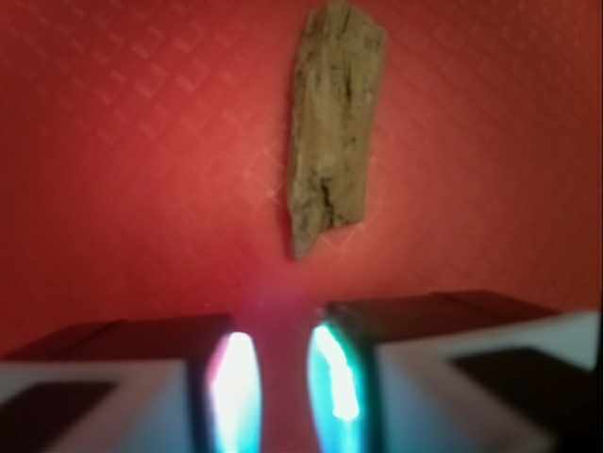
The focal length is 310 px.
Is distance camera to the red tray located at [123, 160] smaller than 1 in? no
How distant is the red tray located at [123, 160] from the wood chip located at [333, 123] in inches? 2.2
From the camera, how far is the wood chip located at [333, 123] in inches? 3.0
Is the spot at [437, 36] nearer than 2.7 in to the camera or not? no
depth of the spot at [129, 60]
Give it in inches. 3.2
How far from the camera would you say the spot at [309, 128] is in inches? 3.0
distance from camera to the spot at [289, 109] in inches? 3.3
